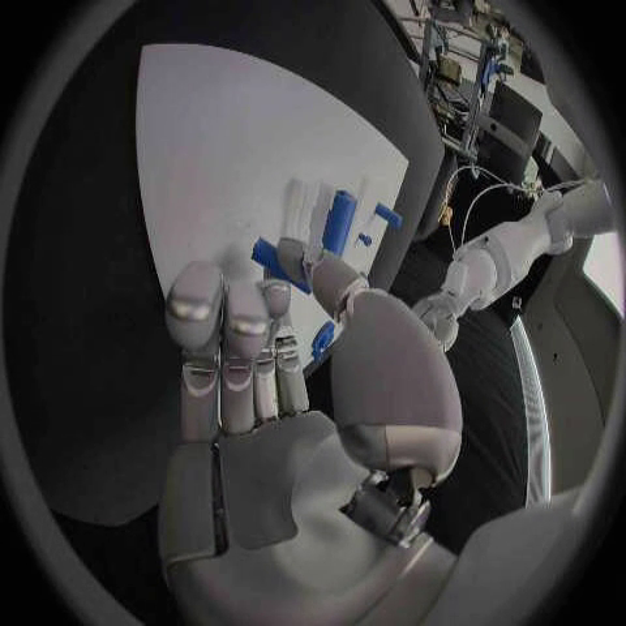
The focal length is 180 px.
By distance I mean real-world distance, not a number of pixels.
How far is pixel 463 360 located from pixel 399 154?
4.853 ft

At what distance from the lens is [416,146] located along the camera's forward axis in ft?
0.860

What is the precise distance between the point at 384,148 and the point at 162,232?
26.9 centimetres

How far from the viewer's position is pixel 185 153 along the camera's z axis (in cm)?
7.3

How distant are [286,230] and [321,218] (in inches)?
1.88

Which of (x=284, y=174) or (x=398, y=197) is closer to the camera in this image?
(x=284, y=174)

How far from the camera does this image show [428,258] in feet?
6.310

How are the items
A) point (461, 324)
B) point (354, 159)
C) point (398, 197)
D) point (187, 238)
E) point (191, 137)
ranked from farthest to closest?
point (461, 324)
point (398, 197)
point (354, 159)
point (187, 238)
point (191, 137)

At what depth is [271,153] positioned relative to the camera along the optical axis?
0.111m

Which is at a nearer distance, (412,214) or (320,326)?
(320,326)

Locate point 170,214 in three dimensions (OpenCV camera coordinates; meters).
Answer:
(-0.090, -0.050, 0.085)

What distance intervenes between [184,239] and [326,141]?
14.0 centimetres

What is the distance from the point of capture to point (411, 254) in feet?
5.978

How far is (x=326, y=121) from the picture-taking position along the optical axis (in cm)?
12.2

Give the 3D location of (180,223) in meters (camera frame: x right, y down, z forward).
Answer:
(-0.086, -0.047, 0.093)

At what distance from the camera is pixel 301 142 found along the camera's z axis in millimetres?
121

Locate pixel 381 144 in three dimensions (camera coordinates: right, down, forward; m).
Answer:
(0.097, -0.181, 0.184)

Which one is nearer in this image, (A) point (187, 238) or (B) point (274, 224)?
(A) point (187, 238)

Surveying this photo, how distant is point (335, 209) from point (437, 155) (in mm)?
530

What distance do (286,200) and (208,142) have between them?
0.258ft

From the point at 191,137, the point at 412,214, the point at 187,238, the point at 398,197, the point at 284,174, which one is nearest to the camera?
the point at 191,137

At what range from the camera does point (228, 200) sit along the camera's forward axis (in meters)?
0.110

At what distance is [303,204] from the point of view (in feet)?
0.523
